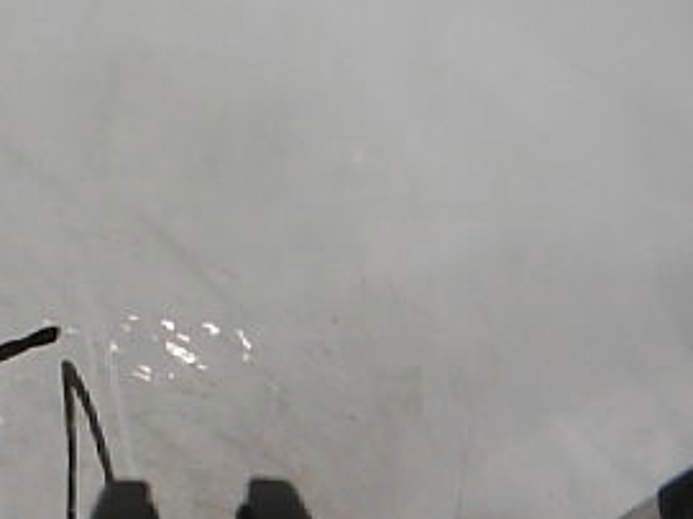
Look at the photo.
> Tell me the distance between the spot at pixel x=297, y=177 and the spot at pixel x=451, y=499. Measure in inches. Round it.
That's roughly 4 inches.
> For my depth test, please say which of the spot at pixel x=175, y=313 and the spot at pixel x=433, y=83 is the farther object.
The spot at pixel x=433, y=83 is the farther one.
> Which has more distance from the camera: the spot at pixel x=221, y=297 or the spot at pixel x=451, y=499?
That's the spot at pixel x=451, y=499.
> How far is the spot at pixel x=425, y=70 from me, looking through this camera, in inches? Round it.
17 inches from the camera.
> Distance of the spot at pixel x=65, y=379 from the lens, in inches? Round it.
It's roughly 11 inches from the lens.
